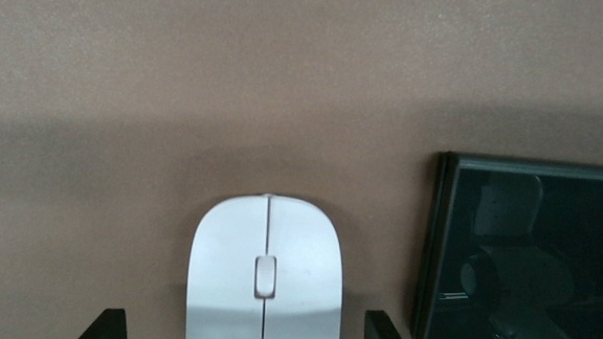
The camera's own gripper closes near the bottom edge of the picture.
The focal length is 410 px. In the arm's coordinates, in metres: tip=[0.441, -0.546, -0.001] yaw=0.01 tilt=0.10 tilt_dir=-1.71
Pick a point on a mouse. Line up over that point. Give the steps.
Mouse: at (264, 310)
Where the gripper would land: (245, 336)
Error right in the image ≈ 0.008 m
Error up in the image ≈ 0.020 m
Image right, in the arm's axes = (cos(yaw), sin(yaw)) = (cos(0.01), sin(0.01)) = (1.000, 0.010)
Image up, in the arm's axes = (-sin(yaw), cos(yaw)) = (-0.010, 1.000)
Move = error right × image right + error up × image up = 0.008 × (1.000, 0.010) + 0.020 × (-0.010, 1.000) = (0.008, 0.020) m
Target = tip + move = (0.441, -0.546) + (0.008, 0.020) = (0.449, -0.526) m
Length of the move = √(0.008² + 0.020²) = 0.022 m
Lined up to begin with (within 0.02 m)? 0.022 ≥ 0.02, so no
